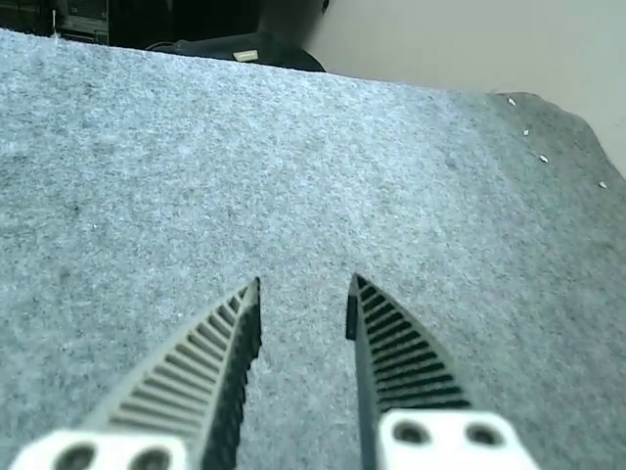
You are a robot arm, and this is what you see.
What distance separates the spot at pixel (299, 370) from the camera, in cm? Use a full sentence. The distance between the lens and the spot at pixel (299, 370) is 20.8 centimeters.
